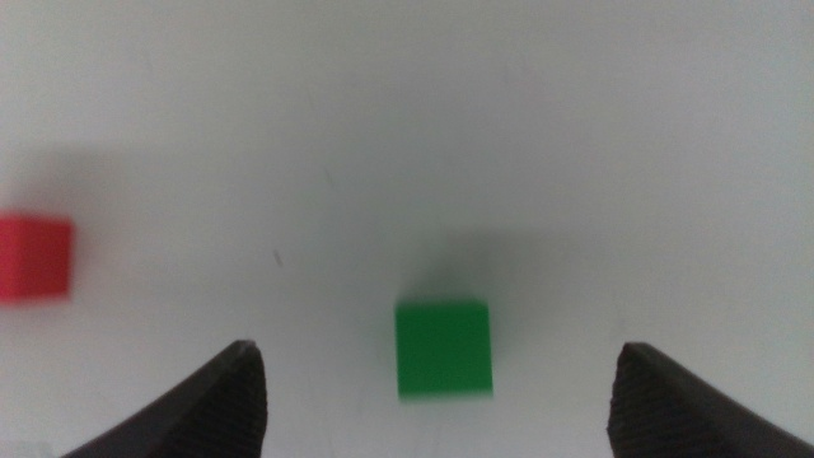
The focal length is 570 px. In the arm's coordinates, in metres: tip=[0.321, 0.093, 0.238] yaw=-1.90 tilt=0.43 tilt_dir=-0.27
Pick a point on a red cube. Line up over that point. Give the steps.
Red cube: pixel (36, 258)
Spot straight below the gripper: (429, 315)
Offset right in the image ≈ -0.208 m
Offset up in the image ≈ 0.027 m
Image right, in the arm's axes = (cos(yaw), sin(yaw)) = (cos(-1.90), sin(-1.90)) = (-0.323, -0.946)
Image up, in the arm's axes = (-sin(yaw), cos(yaw)) = (0.946, -0.323)
Move = offset right · image right + offset up · image up = -0.208 · (-0.323, -0.946) + 0.027 · (0.946, -0.323) = (0.093, 0.188) m
Target = tip + move = (0.321, 0.093) + (0.093, 0.188) = (0.414, 0.281) m
Length of the move = √(0.093² + 0.188²) = 0.210 m
Lined up before moving (within 0.02 m)? 0.210 ≥ 0.02, so no
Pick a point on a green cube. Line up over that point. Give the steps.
Green cube: pixel (443, 346)
Spot straight below the gripper: (429, 315)
Offset right in the image ≈ 0.008 m
Offset up in the image ≈ -0.016 m
Image right, in the arm's axes = (cos(yaw), sin(yaw)) = (cos(-1.90), sin(-1.90)) = (-0.323, -0.946)
Image up, in the arm's axes = (-sin(yaw), cos(yaw)) = (0.946, -0.323)
Move = offset right · image right + offset up · image up = 0.008 · (-0.323, -0.946) + (-0.016) · (0.946, -0.323) = (-0.018, -0.002) m
Target = tip + move = (0.321, 0.093) + (-0.018, -0.002) = (0.303, 0.091) m
Length of the move = √((-0.018)² + (-0.002)²) = 0.018 m
Lined up before moving (within 0.02 m)? 0.018 < 0.02, so yes
